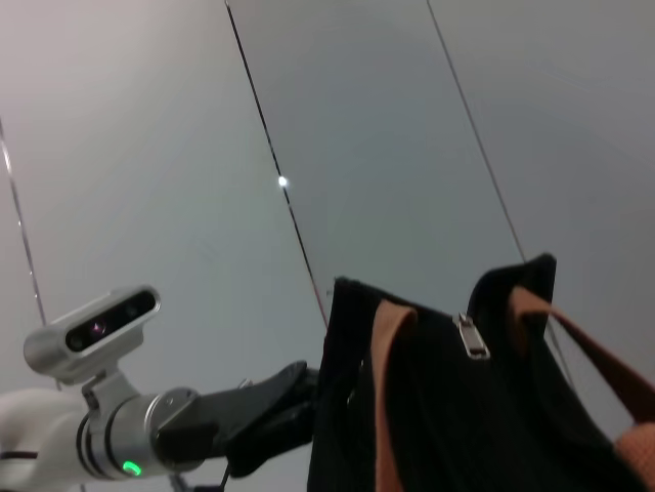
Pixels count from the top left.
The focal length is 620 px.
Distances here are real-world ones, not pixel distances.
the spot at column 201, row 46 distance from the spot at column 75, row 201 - 33.4 centimetres
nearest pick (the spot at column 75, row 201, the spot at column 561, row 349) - the spot at column 561, row 349
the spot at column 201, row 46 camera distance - 99.1 centimetres
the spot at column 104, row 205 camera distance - 84.1 centimetres
